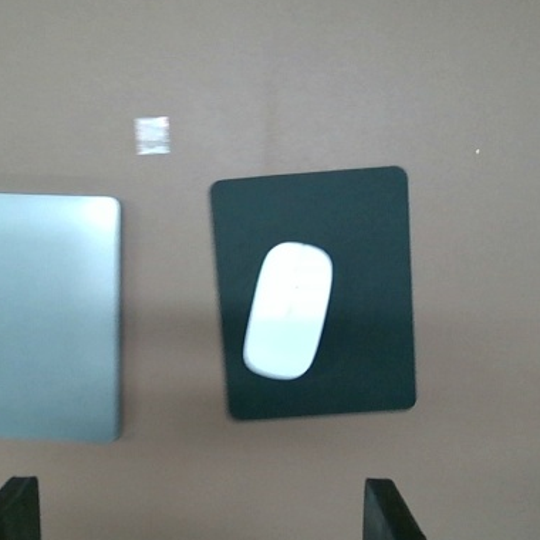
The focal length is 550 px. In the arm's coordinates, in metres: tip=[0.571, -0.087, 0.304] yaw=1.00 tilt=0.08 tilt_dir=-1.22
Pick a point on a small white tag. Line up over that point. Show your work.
Small white tag: pixel (154, 137)
Spot straight below the gripper: (242, 302)
Error right in the image ≈ -0.070 m
Error up in the image ≈ 0.139 m
Image right, in the arm's axes = (cos(yaw), sin(yaw)) = (cos(1.00), sin(1.00)) = (0.540, 0.841)
Image up, in the arm's axes = (-sin(yaw), cos(yaw)) = (-0.841, 0.540)
Move = error right × image right + error up × image up = -0.070 × (0.540, 0.841) + 0.139 × (-0.841, 0.540) = (-0.155, 0.016) m
Target = tip + move = (0.571, -0.087) + (-0.155, 0.016) = (0.416, -0.071) m
Length of the move = √((-0.155)² + 0.016²) = 0.156 m
Lined up before moving (within 0.02 m)? 0.156 ≥ 0.02, so no
